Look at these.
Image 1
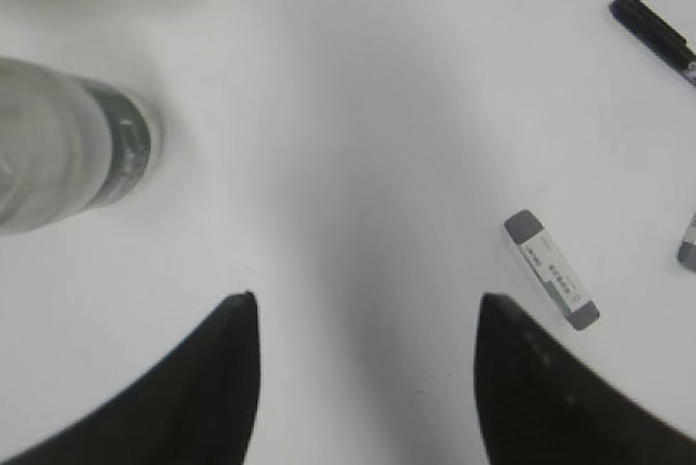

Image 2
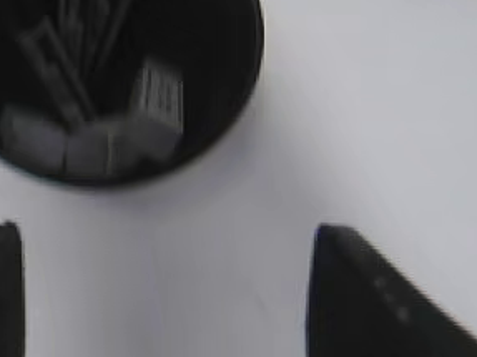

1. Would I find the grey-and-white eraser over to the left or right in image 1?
right
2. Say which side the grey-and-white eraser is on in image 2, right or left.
left
